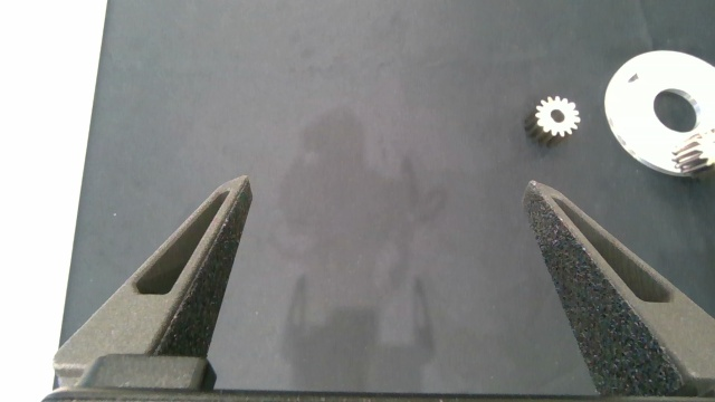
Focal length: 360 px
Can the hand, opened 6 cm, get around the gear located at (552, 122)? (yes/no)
yes
